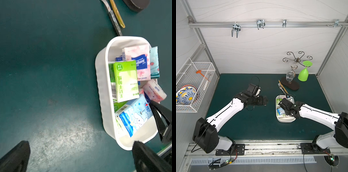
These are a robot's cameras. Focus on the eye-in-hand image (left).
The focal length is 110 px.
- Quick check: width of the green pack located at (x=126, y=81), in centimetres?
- My estimate is 5.1 cm.
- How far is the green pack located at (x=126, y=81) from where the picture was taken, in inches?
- Its depth is about 8.3 in.
